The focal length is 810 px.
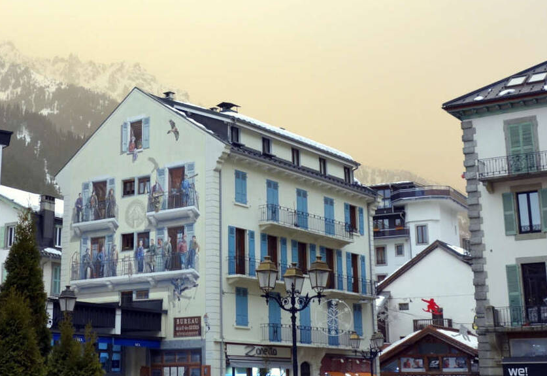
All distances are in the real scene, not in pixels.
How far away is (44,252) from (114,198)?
7857mm

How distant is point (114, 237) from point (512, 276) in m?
19.8

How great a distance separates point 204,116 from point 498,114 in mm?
15106

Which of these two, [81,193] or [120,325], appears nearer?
[120,325]

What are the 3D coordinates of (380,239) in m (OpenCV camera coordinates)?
(10.47, 4.99, 79.82)

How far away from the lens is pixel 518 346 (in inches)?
1298

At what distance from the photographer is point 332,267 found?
46.5 metres

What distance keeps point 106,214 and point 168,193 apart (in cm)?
404

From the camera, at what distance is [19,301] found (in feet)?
28.8

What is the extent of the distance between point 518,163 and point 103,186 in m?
21.2

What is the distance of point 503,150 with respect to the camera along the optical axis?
3452cm

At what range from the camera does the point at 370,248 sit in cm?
5073

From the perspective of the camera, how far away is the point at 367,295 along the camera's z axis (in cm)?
4840

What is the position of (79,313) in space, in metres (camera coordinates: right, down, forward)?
(-8.40, 5.43, 34.61)

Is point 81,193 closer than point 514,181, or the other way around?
point 514,181

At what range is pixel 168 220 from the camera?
131ft

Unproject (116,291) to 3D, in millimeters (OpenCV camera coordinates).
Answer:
(-8020, 5293, 40826)

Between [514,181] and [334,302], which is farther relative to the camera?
[334,302]

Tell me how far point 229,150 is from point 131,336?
999cm

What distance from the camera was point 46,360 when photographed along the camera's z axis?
31.2 feet

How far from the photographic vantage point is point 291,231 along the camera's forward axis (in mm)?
43260
